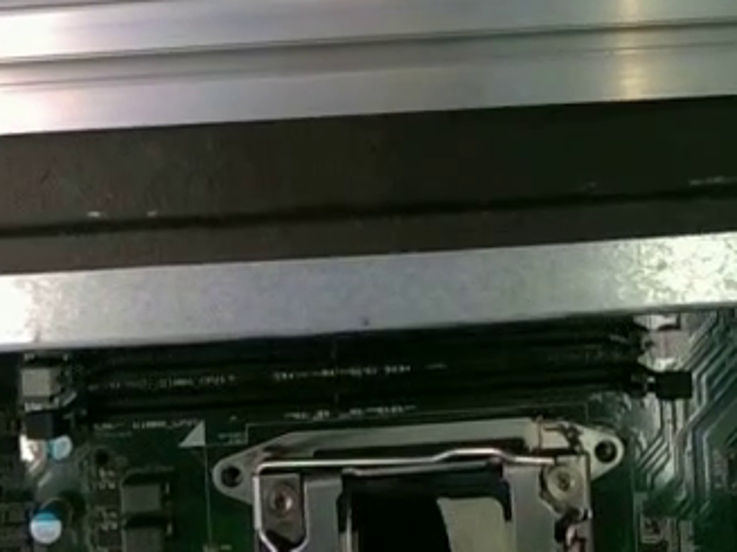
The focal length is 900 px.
Camera distance of pixel x=670, y=64 in millimetres?

Somewhere near 261 millimetres.

please estimate depth for pixel x=343, y=262
In millimetres, please.

Its depth is about 76 millimetres.

Compute the depth of pixel x=127, y=179 in camera coordinates. In millimetres, please.

I'd say 73 millimetres.

Which has more distance from the camera: pixel x=138, y=30 or pixel x=296, y=170?

The more distant is pixel x=138, y=30.

Give me the range from the camera to pixel x=271, y=417. In millimetres, please.

Approximately 227 millimetres.

How far apart are pixel x=343, y=262 and pixel x=127, y=179 in real space, point to point in millimetres?

Close to 19 millimetres.

Could you check if pixel x=104, y=298 is closer to the camera than 32 millimetres?

no

